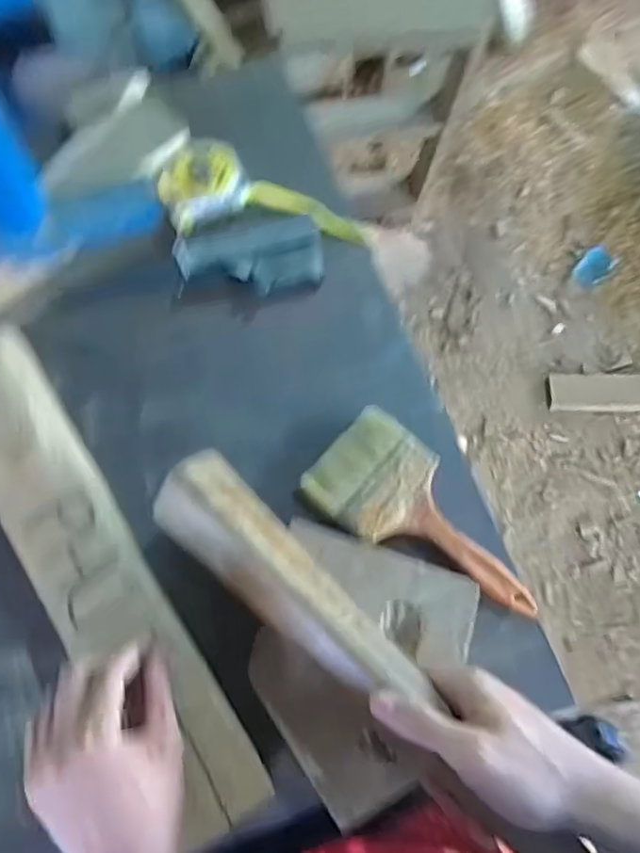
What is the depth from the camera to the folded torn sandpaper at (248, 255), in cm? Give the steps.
Opposite edges: (173, 259), (322, 247)
Real size parallel to the image plane ≈ 13.0 cm
Size in the image = √((322 - 173)² + (259 - 247)²) = 149 px
Focal length ≈ 630 px
Depth = focal length × real size / size in the image = 630 × 13.0 / 149 = 55.0 cm
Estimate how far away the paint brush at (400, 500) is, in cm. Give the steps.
Opposite edges: (336, 439), (536, 618)
Real size parallel to the image plane ≈ 20.4 cm
Size in the image = √((536 - 336)² + (618 - 439)²) = 268 px
Depth = focal length × real size / size in the image = 630 × 20.4 / 268 = 48.0 cm
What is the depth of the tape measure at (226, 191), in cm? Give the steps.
Opposite edges: (168, 217), (363, 226)
Real size parallel to the image plane ≈ 17.3 cm
Size in the image = √((363 - 168)² + (226 - 217)²) = 195 px
Depth = focal length × real size / size in the image = 630 × 17.3 / 195 = 55.9 cm
